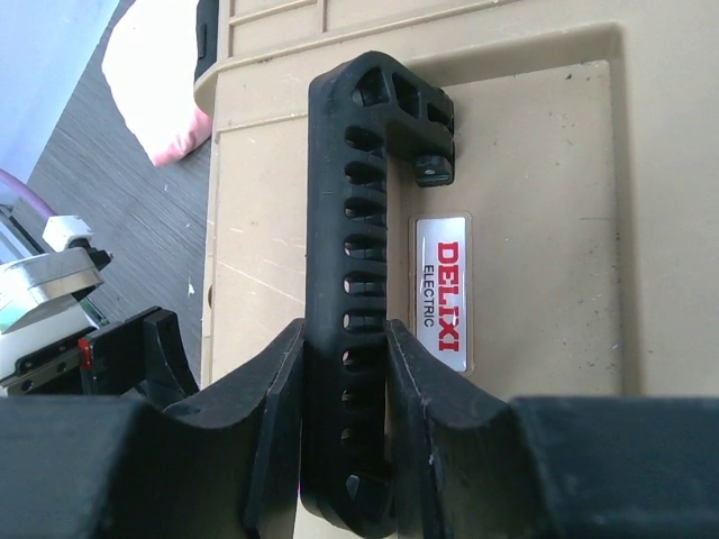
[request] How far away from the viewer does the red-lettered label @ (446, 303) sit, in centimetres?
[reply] Approximately 17.3 centimetres.
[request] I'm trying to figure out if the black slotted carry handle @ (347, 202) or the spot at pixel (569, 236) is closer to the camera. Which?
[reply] The black slotted carry handle @ (347, 202) is closest.
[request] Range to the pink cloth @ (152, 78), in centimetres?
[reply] About 46.5 centimetres from the camera.
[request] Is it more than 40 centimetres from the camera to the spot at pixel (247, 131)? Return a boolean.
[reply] False
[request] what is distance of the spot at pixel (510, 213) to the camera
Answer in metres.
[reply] The depth is 0.161 metres.
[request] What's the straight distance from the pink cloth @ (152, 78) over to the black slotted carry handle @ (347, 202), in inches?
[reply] I'd say 17.7 inches.
